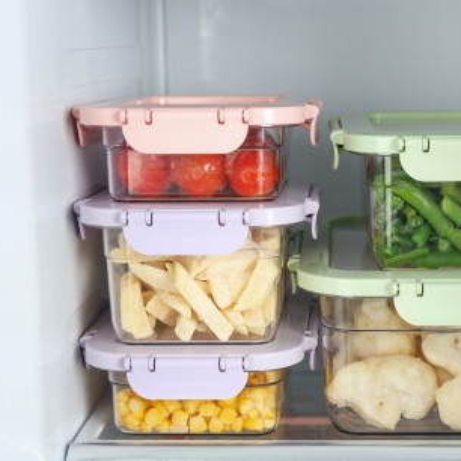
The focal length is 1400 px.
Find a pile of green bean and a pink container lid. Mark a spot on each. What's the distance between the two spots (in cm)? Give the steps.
Pile of green bean: at (454, 222), depth ~ 85.3 cm
Pink container lid: at (193, 122), depth ~ 83.1 cm
Gap in the image plane ~ 16.8 cm
Depth gap = 85.3 - 83.1 = 2.2 cm
Distance = sqrt(gap in the image plane**2 + depth gap**2) = sqrt(16.8**2 + 2.2**2) = 16.9 cm
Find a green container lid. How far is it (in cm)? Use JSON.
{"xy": [442, 286], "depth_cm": 82.7}
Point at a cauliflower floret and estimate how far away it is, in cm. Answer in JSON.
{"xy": [384, 389], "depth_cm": 84.1}
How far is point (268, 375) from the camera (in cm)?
86.2
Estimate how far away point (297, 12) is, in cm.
103.4
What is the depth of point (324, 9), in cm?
103.3
